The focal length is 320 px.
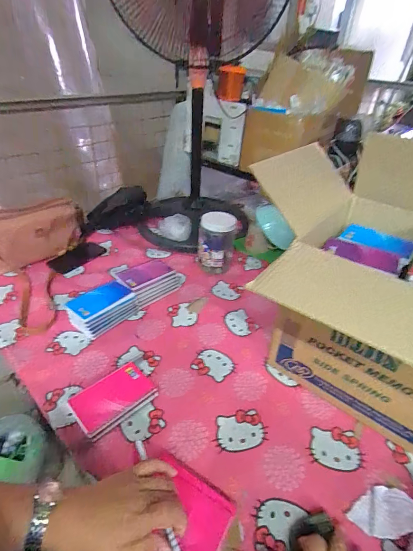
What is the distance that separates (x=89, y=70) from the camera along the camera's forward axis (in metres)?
1.71

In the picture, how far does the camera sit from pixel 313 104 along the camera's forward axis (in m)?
1.01

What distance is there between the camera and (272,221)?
1.01m

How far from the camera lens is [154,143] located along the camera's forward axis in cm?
136.0

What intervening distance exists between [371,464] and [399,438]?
0.07 metres

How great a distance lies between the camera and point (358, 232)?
649 mm

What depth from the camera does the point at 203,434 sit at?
21.02 inches

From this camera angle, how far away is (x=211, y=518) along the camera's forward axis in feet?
1.36

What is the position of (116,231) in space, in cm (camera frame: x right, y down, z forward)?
(-30.6, -15.0, 107.1)

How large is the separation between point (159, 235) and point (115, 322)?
1.439 feet

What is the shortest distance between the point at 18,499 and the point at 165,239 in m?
0.80

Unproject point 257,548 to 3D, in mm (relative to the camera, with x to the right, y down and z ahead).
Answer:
(66, 357, 415)

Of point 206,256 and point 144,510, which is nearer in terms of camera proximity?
point 144,510

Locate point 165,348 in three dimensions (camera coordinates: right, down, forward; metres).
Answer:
(-0.087, 0.157, 0.681)

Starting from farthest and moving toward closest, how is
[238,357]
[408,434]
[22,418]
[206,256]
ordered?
[22,418], [206,256], [238,357], [408,434]

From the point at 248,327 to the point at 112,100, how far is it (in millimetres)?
849

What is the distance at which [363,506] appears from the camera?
45.1cm

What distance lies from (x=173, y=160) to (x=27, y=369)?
3.524 feet

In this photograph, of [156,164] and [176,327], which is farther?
[156,164]

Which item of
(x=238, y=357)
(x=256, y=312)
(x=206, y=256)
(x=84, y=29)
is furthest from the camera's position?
(x=84, y=29)

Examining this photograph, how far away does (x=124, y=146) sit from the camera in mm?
1376

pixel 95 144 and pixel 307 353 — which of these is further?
pixel 95 144

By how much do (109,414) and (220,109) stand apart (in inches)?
42.87
